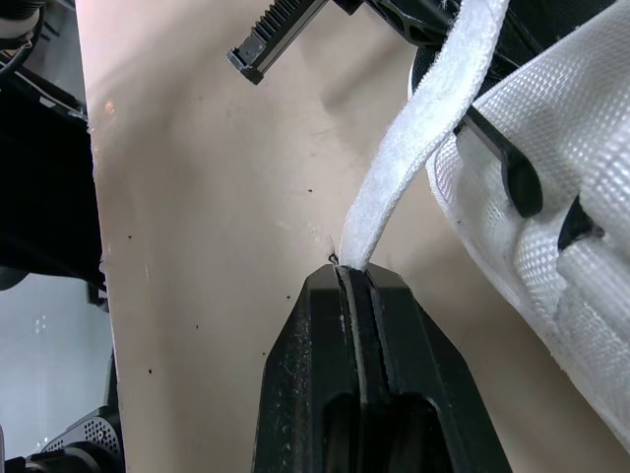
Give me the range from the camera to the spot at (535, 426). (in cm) The camera is 8.9 centimeters from the spot at (535, 426).
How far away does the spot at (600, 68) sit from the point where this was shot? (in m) The camera is 0.071 meters from the spot at (600, 68).
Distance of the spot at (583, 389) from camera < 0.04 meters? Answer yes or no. no
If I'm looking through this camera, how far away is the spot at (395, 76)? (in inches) Its depth is about 5.8 inches.
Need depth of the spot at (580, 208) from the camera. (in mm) The camera is 65 millimeters from the spot at (580, 208).
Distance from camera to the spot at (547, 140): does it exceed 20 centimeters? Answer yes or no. no
